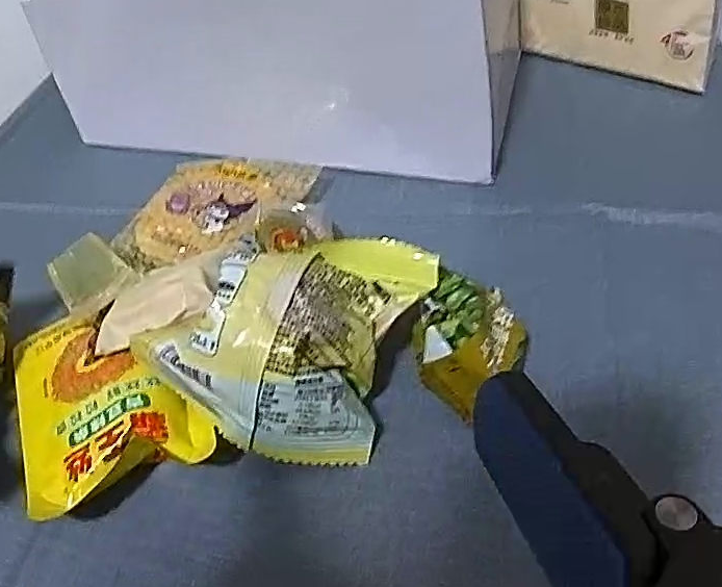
Determine whether the open white box seen at <277, 58> is positioned farther from the camera than the small green packet seen at <469, 339>. (Y/N)
Answer:
Y
Determine whether the large yellow bag seen at <89, 412> is positioned farther from the camera than the round orange packet seen at <225, 199>. (Y/N)
Answer:
N
Determine whether pixel <4, 312> is positioned farther from the camera than the pale green packet seen at <298, 350>. (Y/N)
Answer:
Y
